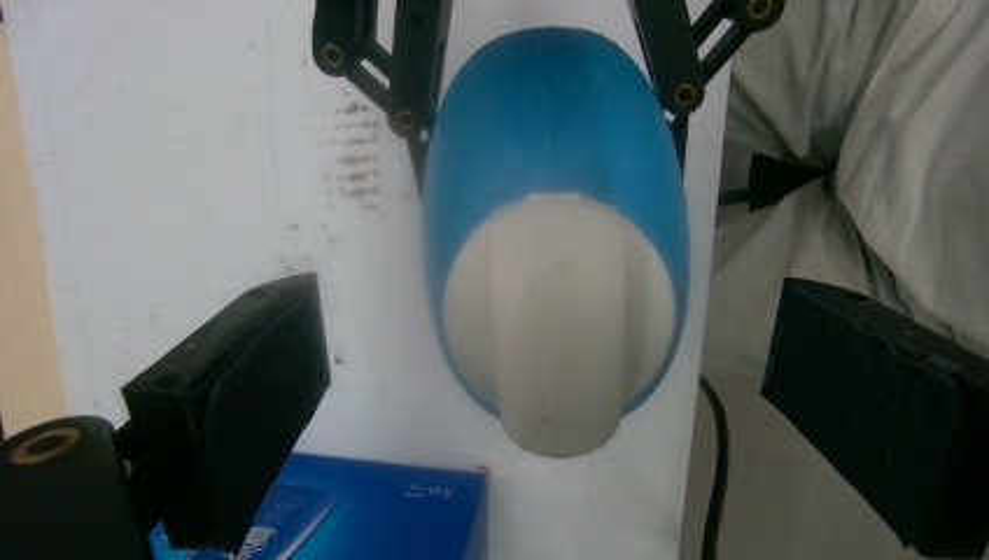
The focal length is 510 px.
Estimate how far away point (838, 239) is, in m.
0.437
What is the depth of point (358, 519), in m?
0.323
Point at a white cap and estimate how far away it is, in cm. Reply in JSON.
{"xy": [558, 320], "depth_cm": 6.3}
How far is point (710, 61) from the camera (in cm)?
12.5
